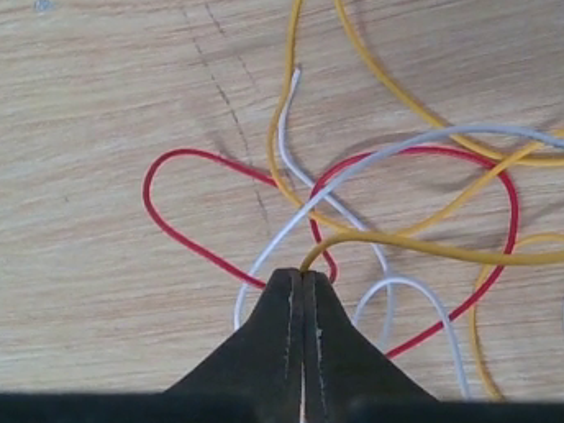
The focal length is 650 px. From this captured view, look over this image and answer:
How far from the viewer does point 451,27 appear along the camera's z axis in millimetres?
173

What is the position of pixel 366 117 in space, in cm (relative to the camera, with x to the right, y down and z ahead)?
(2.5, -2.8, 18.8)

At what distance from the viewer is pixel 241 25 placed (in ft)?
0.656

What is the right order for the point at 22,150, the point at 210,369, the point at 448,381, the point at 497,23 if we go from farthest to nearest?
1. the point at 22,150
2. the point at 448,381
3. the point at 497,23
4. the point at 210,369

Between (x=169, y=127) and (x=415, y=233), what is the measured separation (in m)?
0.090

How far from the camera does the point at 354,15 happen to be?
184mm

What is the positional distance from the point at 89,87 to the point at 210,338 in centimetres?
9.8

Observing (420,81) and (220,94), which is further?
(220,94)

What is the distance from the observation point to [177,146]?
0.218m

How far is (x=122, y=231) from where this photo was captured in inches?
9.26

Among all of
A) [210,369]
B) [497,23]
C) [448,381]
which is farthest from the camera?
[448,381]

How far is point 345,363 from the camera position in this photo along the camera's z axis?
3.53 inches

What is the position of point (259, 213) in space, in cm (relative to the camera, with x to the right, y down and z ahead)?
(-0.7, 0.1, 20.9)

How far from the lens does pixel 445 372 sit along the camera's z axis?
191 mm

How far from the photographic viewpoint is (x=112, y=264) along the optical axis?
9.45 inches

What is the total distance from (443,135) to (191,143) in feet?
0.277

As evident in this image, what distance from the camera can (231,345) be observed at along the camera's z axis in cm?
9.7

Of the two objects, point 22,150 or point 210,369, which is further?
point 22,150

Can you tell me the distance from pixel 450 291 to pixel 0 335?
0.189 m

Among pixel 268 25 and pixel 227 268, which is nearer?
pixel 268 25

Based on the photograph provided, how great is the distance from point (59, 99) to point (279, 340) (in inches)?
6.71

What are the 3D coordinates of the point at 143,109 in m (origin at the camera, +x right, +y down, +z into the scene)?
(-0.047, -0.035, 0.222)

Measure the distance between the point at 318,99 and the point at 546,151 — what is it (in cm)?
6.7
